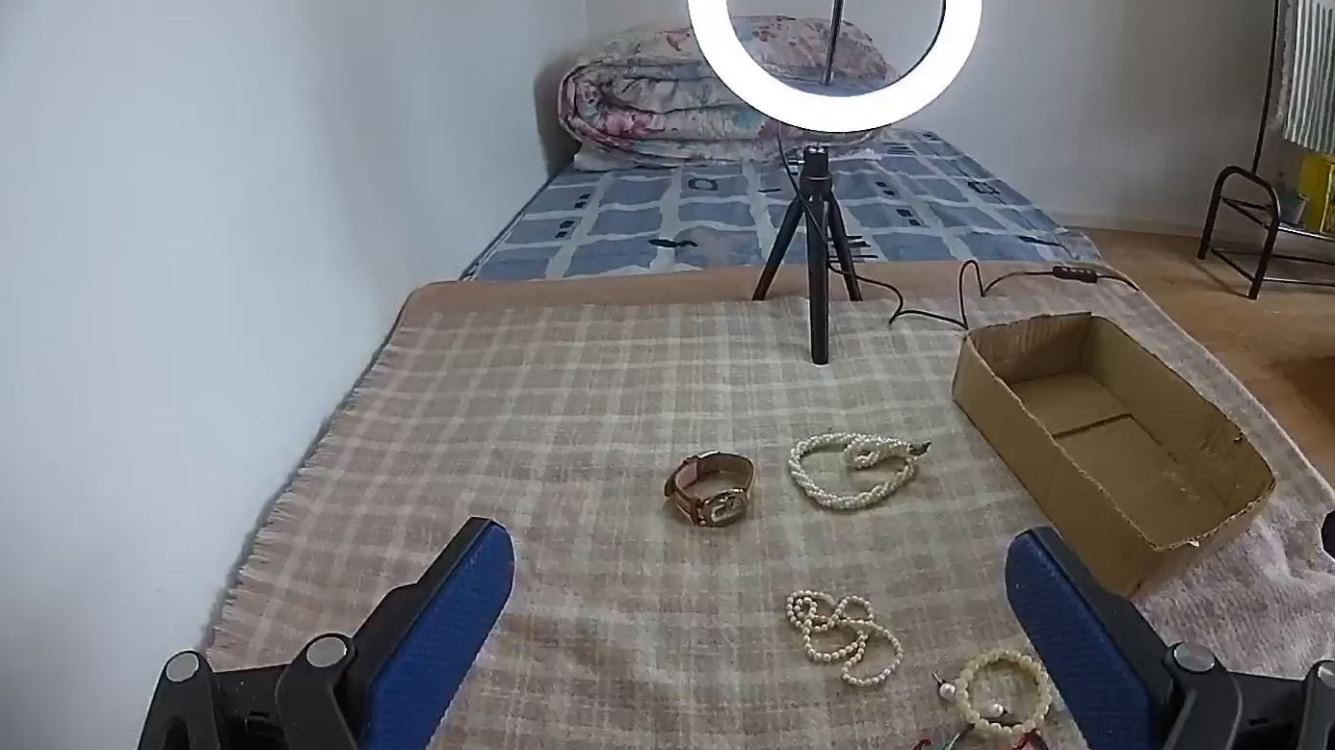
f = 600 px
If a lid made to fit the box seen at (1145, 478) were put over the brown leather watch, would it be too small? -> no
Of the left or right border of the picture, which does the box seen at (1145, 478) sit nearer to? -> right
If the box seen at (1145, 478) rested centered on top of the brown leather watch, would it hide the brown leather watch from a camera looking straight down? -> yes
